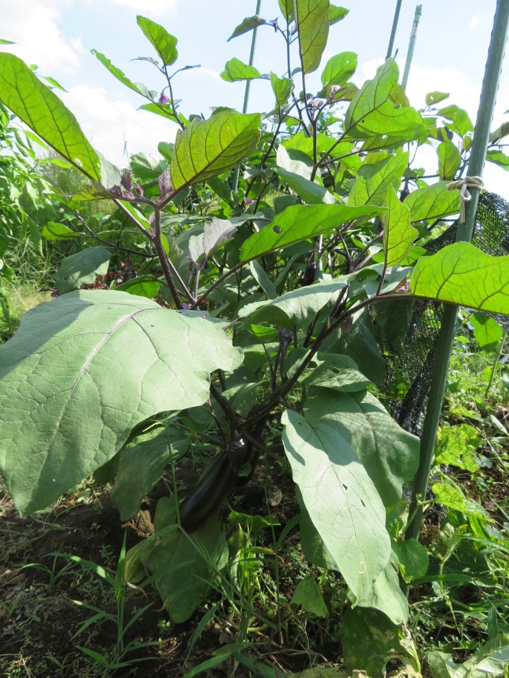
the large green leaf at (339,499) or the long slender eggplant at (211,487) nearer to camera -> Going with the large green leaf.
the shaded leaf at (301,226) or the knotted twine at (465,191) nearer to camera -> Going with the shaded leaf.
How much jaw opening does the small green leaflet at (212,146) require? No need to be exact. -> Close to 66 mm.
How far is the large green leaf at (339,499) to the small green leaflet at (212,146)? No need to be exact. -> Roughly 420 mm in a straight line.
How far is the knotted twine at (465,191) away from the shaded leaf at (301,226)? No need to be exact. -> Looks like 284 mm.
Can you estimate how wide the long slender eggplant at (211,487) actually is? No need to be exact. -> 50 mm wide.
